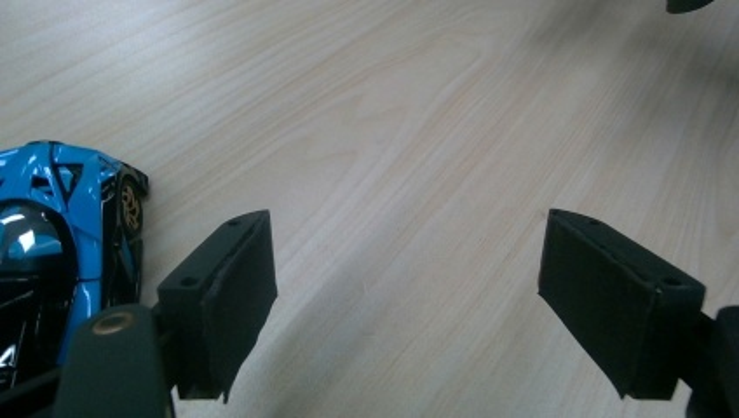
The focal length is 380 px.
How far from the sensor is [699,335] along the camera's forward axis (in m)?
0.058

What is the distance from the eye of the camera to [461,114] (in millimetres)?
204

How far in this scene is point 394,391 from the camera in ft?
0.436

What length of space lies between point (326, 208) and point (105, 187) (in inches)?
3.20

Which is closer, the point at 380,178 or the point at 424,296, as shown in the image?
the point at 424,296

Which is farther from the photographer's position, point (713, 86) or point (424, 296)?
point (713, 86)

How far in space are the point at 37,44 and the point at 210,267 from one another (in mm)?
200

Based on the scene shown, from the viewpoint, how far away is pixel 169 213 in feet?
0.501

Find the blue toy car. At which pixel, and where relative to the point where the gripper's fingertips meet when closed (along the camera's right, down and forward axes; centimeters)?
(61,253), offset (-10.6, 0.7, 0.4)

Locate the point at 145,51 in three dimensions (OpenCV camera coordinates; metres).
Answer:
(-0.114, -0.081, 0.193)

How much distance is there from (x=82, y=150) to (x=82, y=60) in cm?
7.7

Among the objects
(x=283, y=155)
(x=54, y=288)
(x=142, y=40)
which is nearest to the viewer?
(x=54, y=288)

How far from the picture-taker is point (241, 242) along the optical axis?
0.078 m

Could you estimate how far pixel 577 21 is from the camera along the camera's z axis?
26.7 cm

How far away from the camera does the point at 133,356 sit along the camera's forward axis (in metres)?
0.051

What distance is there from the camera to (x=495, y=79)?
0.731ft

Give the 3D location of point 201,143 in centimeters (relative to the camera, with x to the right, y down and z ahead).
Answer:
(-7.6, -2.9, 17.1)

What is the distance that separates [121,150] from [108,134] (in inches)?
0.43
